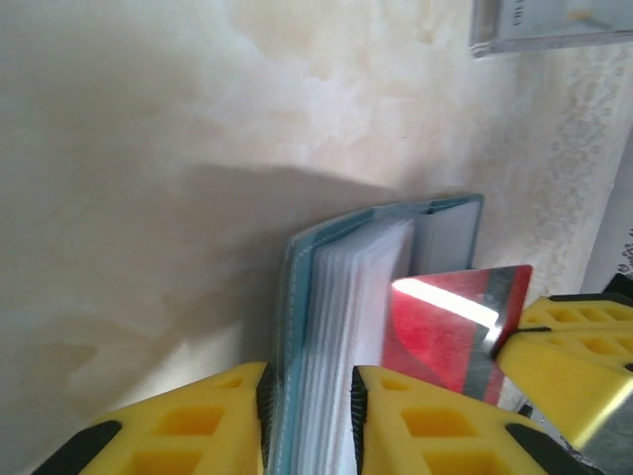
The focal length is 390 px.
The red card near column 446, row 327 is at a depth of 13.6 cm.
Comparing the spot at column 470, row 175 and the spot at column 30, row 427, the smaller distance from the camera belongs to the spot at column 30, row 427.
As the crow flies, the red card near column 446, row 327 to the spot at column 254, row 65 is 10.4 cm.
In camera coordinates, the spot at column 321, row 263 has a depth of 9.6 cm.
